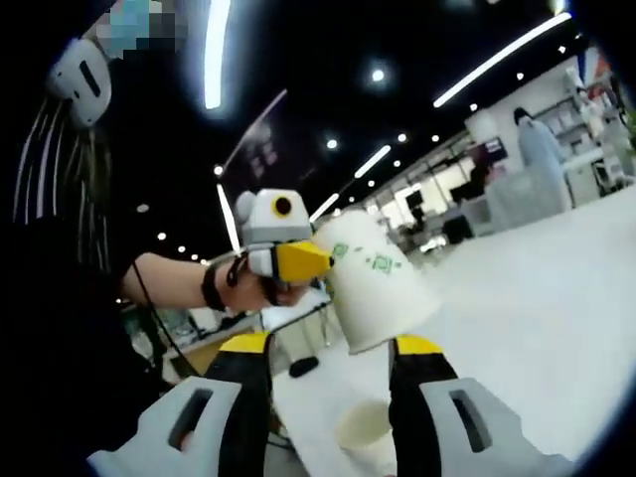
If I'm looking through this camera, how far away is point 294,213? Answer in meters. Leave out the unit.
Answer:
0.25
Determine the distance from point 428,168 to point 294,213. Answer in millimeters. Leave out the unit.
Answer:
5684
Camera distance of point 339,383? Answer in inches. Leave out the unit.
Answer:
16
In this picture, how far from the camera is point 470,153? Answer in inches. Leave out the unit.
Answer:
87
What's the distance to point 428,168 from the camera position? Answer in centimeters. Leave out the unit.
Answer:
489
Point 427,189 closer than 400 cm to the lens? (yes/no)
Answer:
no
